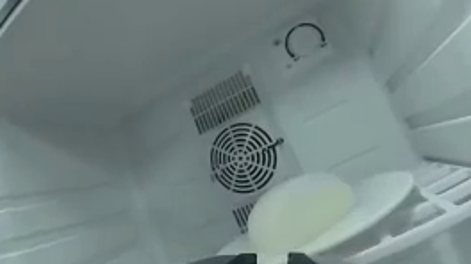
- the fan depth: 310 mm
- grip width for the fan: 81 mm
